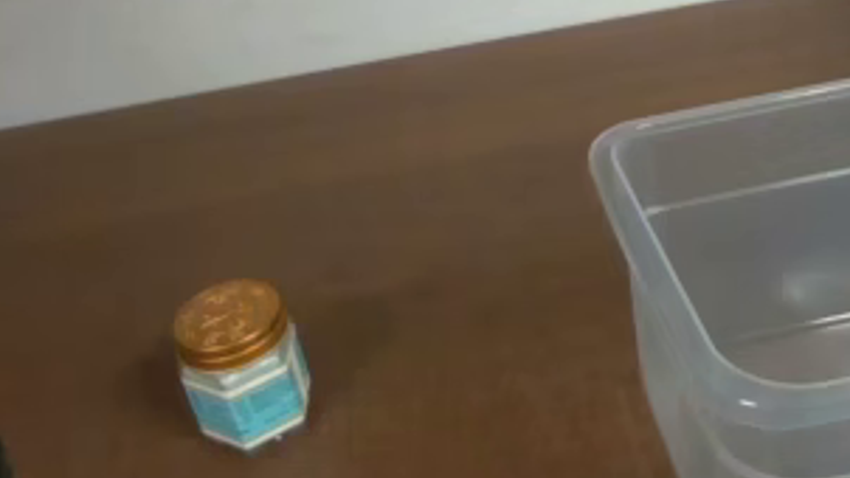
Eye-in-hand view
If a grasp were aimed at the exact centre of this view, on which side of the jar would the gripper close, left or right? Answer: right
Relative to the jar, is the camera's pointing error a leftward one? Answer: no
